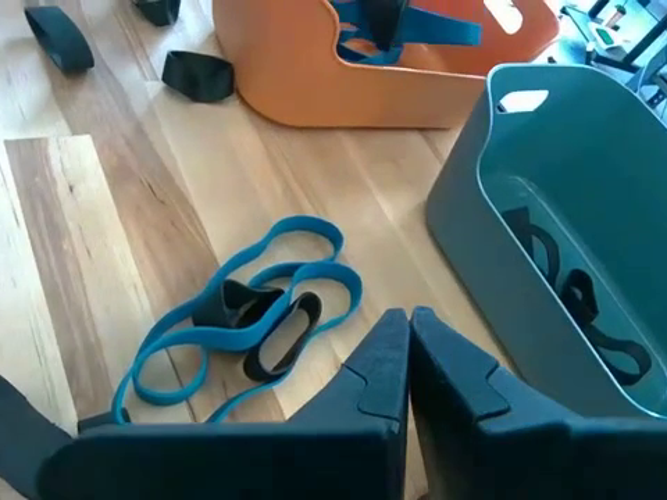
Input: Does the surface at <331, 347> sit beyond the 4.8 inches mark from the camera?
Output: Yes.
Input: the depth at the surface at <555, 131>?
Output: It's about 14.8 inches away.
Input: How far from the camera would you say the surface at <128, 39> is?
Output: It's roughly 13.9 inches from the lens.
